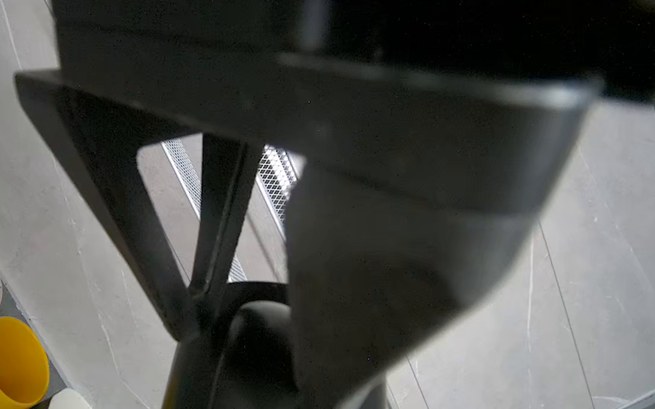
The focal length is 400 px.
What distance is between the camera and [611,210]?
0.752m

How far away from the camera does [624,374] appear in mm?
799

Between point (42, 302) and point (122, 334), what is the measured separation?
0.125m

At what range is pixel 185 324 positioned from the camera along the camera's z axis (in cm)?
10.5

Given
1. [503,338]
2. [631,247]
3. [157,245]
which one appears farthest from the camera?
[631,247]

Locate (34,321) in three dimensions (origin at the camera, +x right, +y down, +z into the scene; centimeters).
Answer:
(-43.2, 16.1, 49.5)

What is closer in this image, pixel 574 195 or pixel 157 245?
pixel 157 245

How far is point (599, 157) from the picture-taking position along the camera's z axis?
2.407 ft

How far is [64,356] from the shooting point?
1.684ft

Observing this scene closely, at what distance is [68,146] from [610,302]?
0.877 meters

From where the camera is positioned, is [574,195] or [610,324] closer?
[574,195]

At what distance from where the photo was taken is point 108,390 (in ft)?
1.763

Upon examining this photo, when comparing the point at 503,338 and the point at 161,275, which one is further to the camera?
the point at 503,338

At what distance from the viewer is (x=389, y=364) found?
0.062 meters

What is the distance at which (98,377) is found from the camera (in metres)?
0.531

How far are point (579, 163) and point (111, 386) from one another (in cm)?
78.9

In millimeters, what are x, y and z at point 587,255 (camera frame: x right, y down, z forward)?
(396, 84, 749)

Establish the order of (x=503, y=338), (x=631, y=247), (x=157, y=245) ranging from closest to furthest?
(x=157, y=245)
(x=503, y=338)
(x=631, y=247)

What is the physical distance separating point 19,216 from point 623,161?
2.981 feet

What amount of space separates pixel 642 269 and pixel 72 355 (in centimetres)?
92.1

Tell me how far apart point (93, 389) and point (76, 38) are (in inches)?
25.42

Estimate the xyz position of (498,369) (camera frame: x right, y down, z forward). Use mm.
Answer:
(270, 260, 723)

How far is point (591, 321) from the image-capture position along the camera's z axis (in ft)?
2.517
